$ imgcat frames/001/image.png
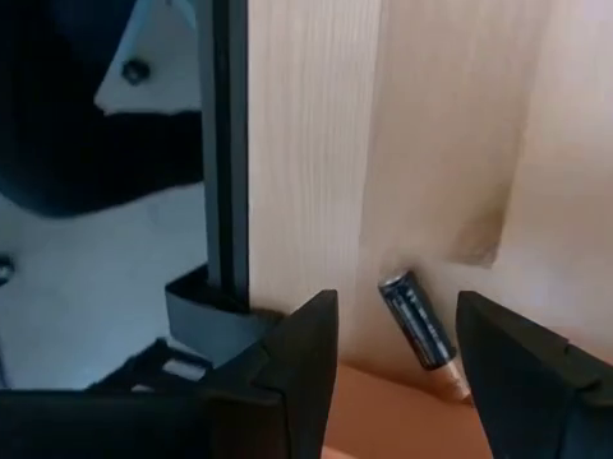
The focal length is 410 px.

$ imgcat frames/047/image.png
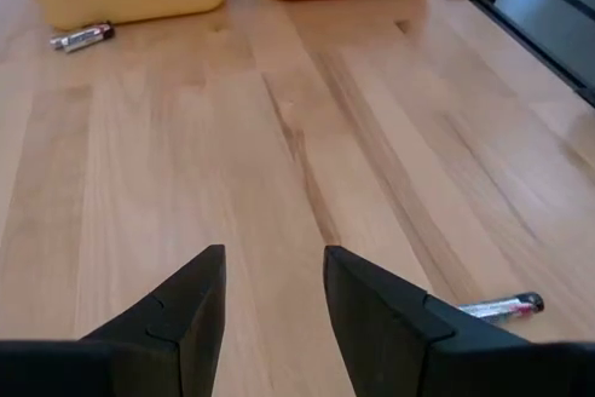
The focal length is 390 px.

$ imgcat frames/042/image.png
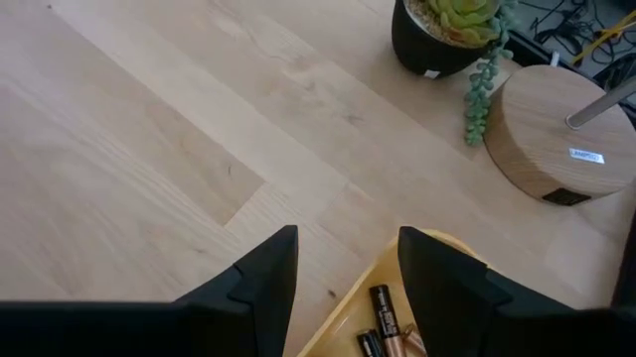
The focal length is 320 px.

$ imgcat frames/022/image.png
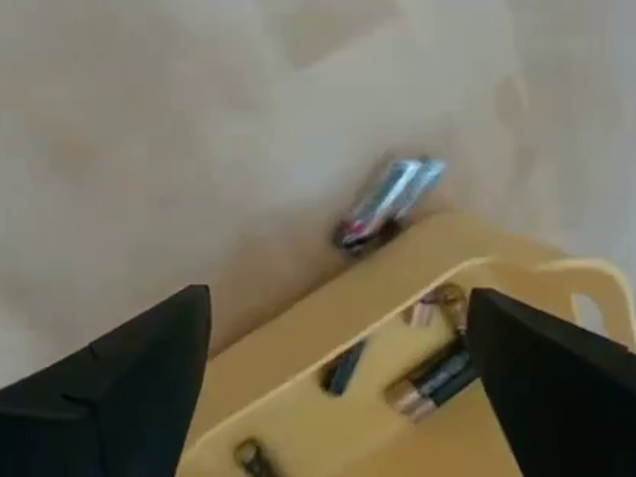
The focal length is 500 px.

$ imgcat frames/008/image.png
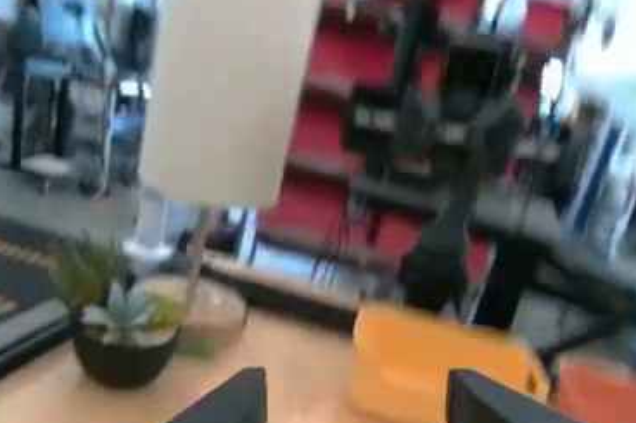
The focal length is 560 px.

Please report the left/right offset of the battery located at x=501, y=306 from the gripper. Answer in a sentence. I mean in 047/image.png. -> Seen from the wrist camera, the battery located at x=501, y=306 is offset from the fingertips by 12.0 centimeters to the right.
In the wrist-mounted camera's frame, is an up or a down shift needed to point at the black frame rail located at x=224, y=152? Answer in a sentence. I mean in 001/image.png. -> For the fingers to point right at the black frame rail located at x=224, y=152, the wrist-cam view says move up.
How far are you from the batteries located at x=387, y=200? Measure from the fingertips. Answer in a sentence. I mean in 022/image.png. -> The batteries located at x=387, y=200 is located 10.9 centimeters from the end effector's fingertips.
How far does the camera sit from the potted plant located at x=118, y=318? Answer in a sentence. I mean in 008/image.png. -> From where the picture was taken, the potted plant located at x=118, y=318 is about 48.1 centimeters away.
